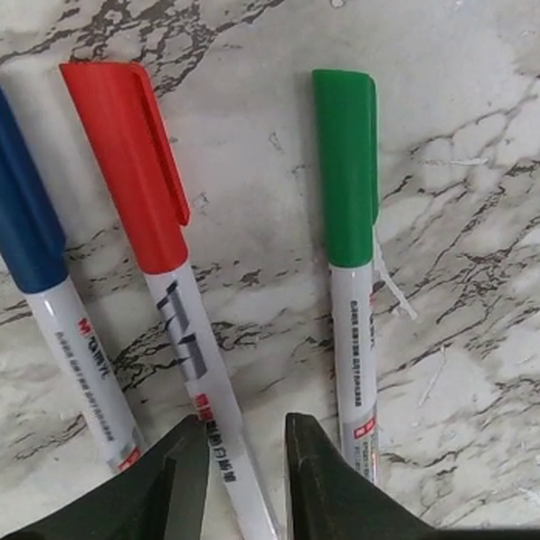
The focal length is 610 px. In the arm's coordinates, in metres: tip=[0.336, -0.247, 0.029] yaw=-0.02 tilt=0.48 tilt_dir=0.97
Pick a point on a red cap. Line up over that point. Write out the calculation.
Red cap: pixel (115, 101)
Spot straight below the gripper: (240, 417)
Offset right in the picture ≈ -0.022 m
Offset up in the picture ≈ 0.075 m
Picture right, in the arm's axes = (cos(yaw), sin(yaw)) = (cos(-0.02), sin(-0.02)) = (1.000, -0.020)
Picture up, in the arm's axes = (-sin(yaw), cos(yaw)) = (0.020, 1.000)
Move = offset right × picture right + offset up × picture up = -0.022 × (1.000, -0.020) + 0.075 × (0.020, 1.000) = (-0.020, 0.075) m
New position = tip + move = (0.336, -0.247) + (-0.020, 0.075) = (0.316, -0.172) m
Length of the move = √((-0.020)² + 0.075²) = 0.078 m
Lined up already (within 0.02 m)? 0.078 ≥ 0.02, so no
